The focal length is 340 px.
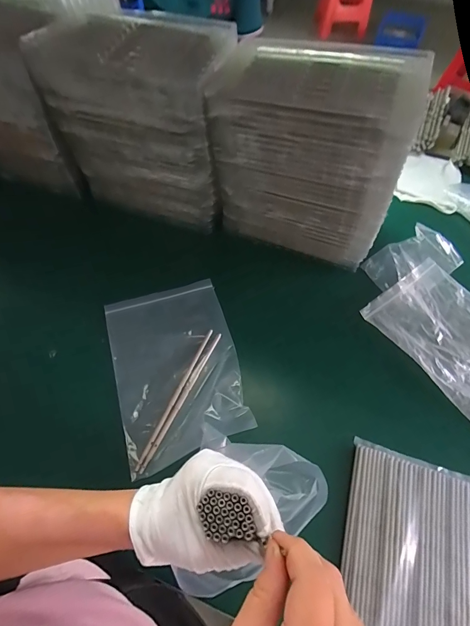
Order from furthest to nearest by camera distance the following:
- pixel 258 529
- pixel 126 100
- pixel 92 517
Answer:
pixel 126 100
pixel 92 517
pixel 258 529

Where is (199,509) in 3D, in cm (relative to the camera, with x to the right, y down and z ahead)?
(-2.6, 14.3, 24.4)

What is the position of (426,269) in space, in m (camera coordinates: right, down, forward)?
(0.356, -0.080, 0.626)

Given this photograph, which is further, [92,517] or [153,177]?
[153,177]

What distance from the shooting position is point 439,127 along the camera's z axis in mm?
744

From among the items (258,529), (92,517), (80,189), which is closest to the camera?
(258,529)

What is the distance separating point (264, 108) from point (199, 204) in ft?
0.760

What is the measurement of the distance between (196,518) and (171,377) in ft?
1.080

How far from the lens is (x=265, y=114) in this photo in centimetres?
44.9

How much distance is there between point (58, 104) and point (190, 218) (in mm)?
274

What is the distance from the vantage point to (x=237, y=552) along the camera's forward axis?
0.242 meters

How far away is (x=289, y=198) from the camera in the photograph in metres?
0.553

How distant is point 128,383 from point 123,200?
37.2cm

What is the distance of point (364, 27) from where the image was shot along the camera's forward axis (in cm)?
201.5

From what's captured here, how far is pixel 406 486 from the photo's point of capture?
46.1cm

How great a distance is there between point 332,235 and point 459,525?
1.515 feet

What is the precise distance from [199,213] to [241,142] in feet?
0.608

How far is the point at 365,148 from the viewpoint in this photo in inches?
17.34

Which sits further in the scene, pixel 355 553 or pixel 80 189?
pixel 80 189

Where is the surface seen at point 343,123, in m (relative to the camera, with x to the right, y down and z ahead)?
(0.138, -0.243, 0.428)

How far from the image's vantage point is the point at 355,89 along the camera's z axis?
0.463 meters

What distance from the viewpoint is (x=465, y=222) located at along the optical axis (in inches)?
27.10

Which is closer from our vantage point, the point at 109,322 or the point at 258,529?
the point at 258,529
